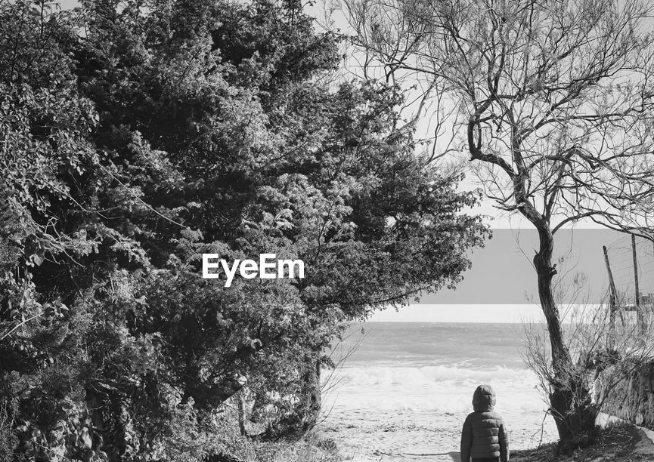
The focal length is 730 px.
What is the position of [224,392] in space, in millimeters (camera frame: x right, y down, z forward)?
(-1327, 2083, 9309)

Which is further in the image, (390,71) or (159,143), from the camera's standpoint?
(390,71)

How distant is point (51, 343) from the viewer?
6735 millimetres

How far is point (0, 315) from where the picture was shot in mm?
6772

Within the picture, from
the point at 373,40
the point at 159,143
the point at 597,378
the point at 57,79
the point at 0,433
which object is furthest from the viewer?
the point at 373,40

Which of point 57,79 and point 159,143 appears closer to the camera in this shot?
point 57,79

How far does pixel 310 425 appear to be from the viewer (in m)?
15.4

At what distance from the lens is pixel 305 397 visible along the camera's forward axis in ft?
41.5

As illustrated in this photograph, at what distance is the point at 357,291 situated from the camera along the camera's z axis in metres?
15.0

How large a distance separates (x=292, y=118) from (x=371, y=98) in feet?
12.3

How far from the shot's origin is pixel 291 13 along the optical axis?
49.8 feet

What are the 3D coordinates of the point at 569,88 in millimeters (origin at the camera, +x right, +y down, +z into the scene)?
(4952, -2900, 15070)

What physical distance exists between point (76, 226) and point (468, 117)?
9.24 metres

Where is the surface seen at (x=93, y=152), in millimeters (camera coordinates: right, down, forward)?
(-2792, -931, 8750)

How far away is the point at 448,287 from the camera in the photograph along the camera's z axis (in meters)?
18.5

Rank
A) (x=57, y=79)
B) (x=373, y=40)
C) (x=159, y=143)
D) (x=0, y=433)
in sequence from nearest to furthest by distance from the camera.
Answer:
(x=0, y=433) → (x=57, y=79) → (x=159, y=143) → (x=373, y=40)

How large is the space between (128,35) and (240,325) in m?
4.75

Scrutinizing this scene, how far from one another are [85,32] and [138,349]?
20.8 ft

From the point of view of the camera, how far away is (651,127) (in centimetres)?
1477

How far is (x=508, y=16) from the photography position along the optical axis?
1496 cm

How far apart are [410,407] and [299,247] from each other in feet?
68.0

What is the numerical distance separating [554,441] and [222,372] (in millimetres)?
9558
